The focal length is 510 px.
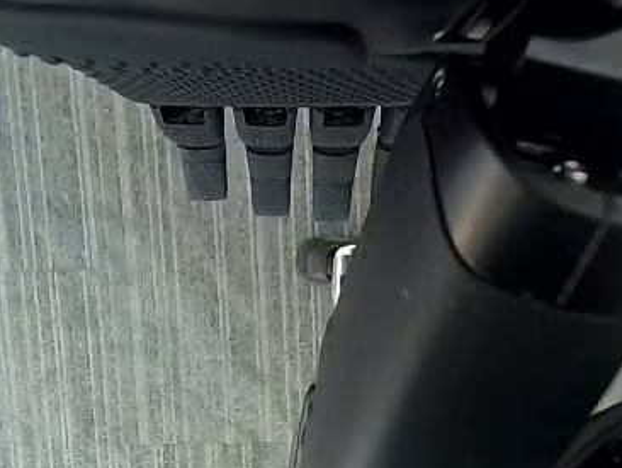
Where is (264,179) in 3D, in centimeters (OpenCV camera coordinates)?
(-1.5, -1.7, 16.1)

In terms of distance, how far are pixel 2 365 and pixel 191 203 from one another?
315 millimetres

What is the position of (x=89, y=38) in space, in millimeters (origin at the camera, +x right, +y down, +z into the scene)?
(-28, -25, 64)

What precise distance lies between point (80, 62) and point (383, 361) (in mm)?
61

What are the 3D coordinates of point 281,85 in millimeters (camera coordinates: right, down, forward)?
(-5, -23, 79)

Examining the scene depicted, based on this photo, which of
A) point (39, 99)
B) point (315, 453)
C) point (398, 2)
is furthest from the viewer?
point (39, 99)

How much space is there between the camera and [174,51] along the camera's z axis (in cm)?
6.7

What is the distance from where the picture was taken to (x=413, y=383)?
0.239ft

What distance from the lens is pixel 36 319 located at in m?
0.64

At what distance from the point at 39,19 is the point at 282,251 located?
21.85 inches

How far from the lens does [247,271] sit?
2.028 feet

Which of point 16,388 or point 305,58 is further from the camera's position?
point 16,388

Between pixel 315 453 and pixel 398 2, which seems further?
pixel 315 453

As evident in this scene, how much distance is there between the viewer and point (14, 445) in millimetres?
670

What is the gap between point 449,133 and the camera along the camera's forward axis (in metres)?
0.06

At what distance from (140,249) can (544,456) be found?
1.925 feet

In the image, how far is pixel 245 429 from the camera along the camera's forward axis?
0.66 metres

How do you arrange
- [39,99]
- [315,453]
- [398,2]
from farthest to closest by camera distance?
[39,99], [315,453], [398,2]

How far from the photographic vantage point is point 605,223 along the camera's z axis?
0.191 feet

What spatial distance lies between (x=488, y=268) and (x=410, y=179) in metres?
0.01

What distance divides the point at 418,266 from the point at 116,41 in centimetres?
4.8

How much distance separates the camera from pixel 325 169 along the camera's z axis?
15.3cm

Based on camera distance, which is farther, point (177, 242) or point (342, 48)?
point (177, 242)
